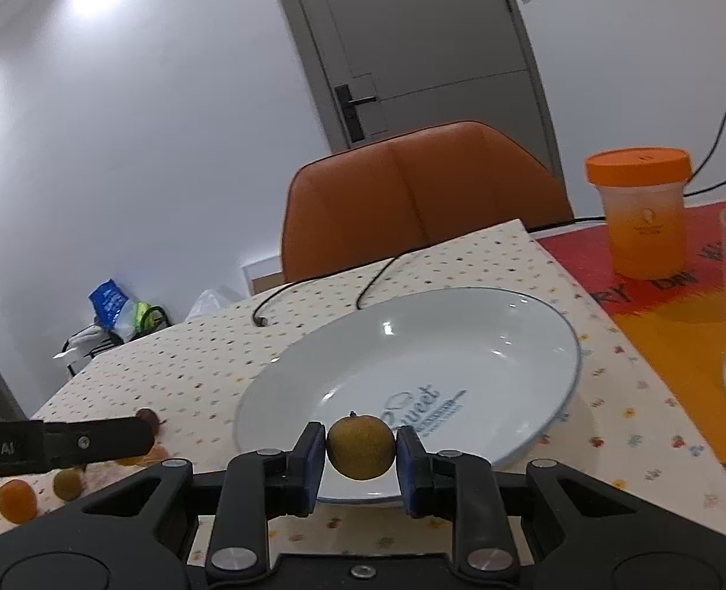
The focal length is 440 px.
Of the point at (79, 267) and the brownish-green round fruit at (360, 447), the more distant from the viewpoint is the point at (79, 267).
In this image, the depth of the point at (708, 445) is roughly 6.0 inches.
The z-distance from the camera to the point at (187, 509) is 3.1 inches.
